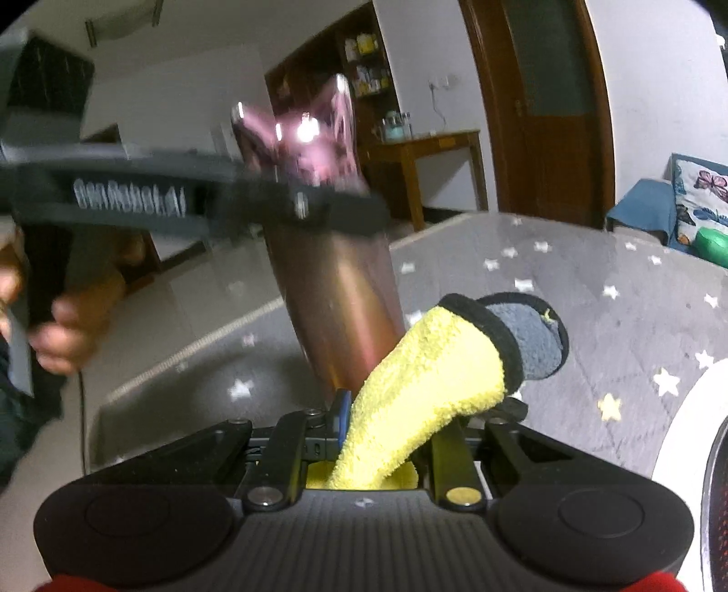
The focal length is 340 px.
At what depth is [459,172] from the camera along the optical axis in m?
2.192

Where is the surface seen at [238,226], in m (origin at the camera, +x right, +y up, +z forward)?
(-0.039, 0.027, 0.096)

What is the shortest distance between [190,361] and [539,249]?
462 millimetres

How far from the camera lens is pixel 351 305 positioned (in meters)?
0.155

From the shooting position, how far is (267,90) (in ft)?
11.381

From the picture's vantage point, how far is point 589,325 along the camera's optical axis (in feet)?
0.847

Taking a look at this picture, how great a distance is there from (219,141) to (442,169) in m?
2.659

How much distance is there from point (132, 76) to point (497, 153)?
3.879 meters

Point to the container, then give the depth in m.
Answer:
(314,136), 0.131 m

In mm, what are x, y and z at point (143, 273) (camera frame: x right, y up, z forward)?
(-2692, 514, 3464)

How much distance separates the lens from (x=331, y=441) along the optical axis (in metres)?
0.096

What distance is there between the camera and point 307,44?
258.6cm

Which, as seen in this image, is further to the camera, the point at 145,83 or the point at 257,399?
the point at 145,83

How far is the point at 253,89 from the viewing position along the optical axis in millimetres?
3372

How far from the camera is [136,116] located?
2.657 metres

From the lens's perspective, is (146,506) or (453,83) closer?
(146,506)

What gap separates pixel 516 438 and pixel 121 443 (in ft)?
1.093

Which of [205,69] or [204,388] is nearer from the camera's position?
[204,388]
